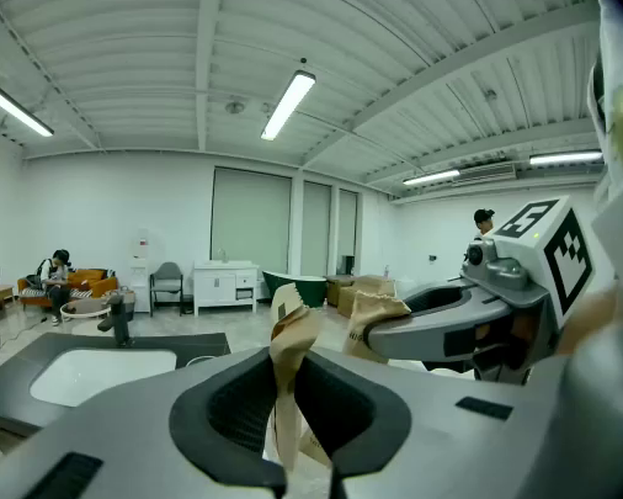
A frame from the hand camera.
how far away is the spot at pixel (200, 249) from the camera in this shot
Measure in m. 3.116
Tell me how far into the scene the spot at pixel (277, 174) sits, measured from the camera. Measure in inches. 153.9
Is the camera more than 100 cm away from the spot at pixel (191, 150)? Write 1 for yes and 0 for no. 1
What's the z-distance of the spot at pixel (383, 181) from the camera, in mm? 4900
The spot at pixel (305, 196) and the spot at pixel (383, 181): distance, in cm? 223.8
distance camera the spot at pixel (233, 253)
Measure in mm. 3517
